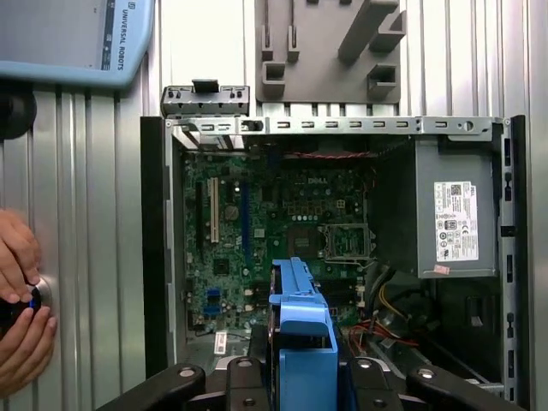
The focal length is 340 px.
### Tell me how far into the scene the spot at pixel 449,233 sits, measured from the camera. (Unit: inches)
I'd estimate 12.9 inches.

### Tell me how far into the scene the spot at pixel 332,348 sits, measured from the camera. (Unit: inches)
I'd estimate 4.7 inches.

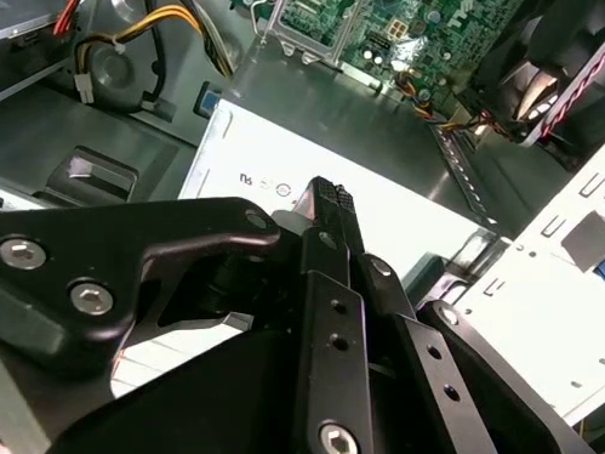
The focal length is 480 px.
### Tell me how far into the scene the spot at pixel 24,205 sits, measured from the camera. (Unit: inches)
I'd estimate 8.4 inches.

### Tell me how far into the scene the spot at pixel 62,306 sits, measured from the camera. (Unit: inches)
I'd estimate 2.6 inches.

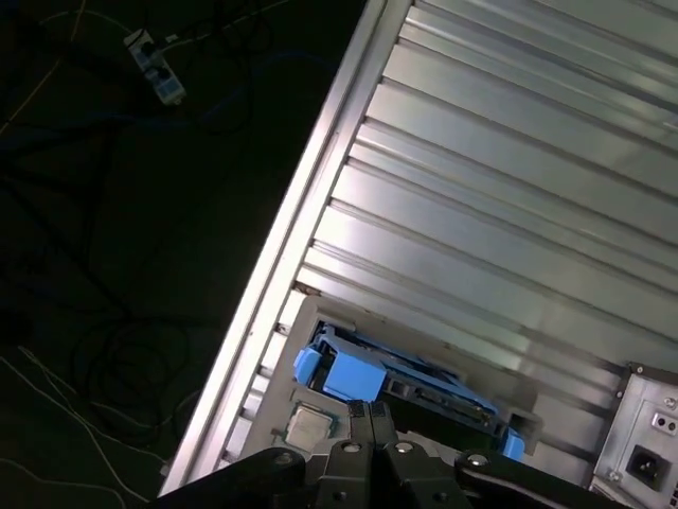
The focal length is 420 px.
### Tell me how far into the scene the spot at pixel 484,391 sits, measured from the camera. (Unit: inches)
I'd estimate 14.2 inches.

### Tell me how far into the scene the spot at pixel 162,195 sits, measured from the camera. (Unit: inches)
I'd estimate 47.5 inches.

